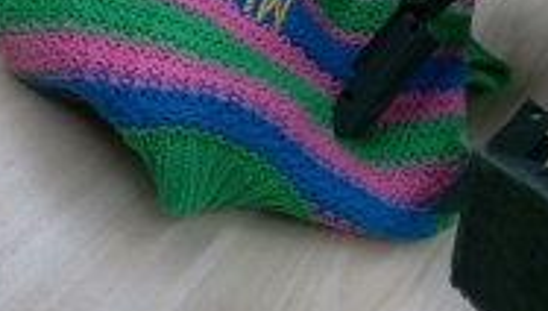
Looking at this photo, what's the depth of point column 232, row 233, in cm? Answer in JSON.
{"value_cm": 19}
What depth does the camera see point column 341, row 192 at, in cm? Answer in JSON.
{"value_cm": 19}
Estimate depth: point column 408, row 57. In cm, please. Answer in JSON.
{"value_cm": 20}
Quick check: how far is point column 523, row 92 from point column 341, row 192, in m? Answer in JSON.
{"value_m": 0.13}
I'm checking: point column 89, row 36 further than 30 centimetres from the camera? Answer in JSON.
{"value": false}
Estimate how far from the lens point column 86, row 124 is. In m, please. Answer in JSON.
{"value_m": 0.19}
